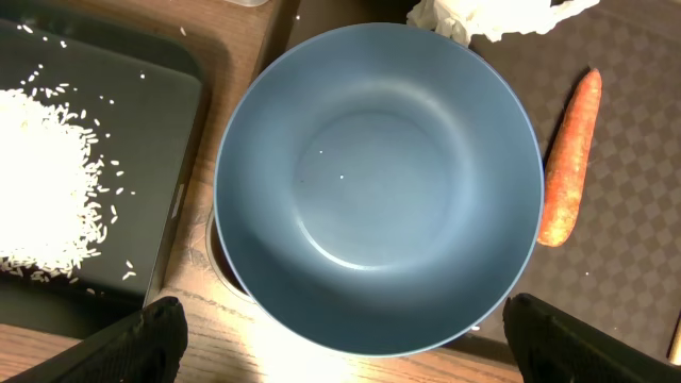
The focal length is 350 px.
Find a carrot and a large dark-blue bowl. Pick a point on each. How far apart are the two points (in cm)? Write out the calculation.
Carrot: pixel (568, 159), depth ≈ 24.4 cm
Large dark-blue bowl: pixel (379, 180), depth ≈ 25.3 cm
Difference in the image plane ≈ 13.5 cm
Depth difference = 25.3 - 24.4 = 0.9 cm
Straight-line distance = √(difference in the image plane² + depth difference²) = √(13.5² + 0.9²) = 13.5 cm
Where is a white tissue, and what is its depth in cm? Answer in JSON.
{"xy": [460, 19], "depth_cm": 23.5}
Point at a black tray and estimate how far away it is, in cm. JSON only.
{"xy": [152, 121], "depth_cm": 23.6}
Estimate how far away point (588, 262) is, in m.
0.275
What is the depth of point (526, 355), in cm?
8.7
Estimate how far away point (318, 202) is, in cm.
24.8
